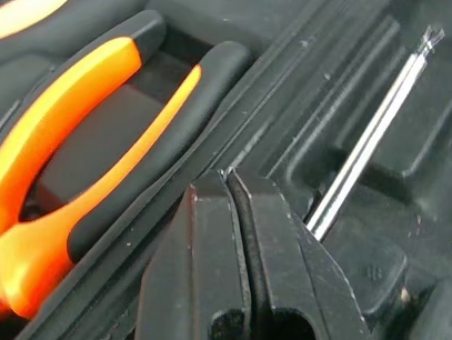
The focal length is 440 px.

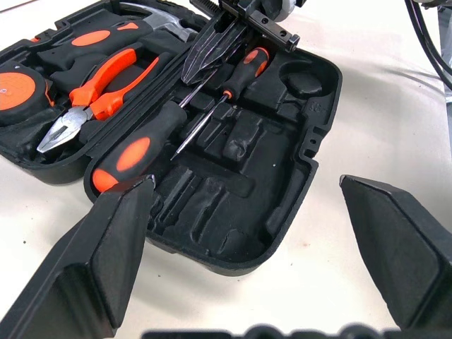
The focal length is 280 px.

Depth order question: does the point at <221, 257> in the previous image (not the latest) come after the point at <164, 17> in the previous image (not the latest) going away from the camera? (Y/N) N.
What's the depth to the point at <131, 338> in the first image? The depth is 8.7 cm.
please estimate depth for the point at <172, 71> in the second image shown Approximately 25.3 cm.
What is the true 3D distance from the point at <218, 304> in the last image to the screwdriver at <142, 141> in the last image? 11.8 cm or so.
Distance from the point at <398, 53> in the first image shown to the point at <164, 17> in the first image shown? Roughly 7.4 cm.
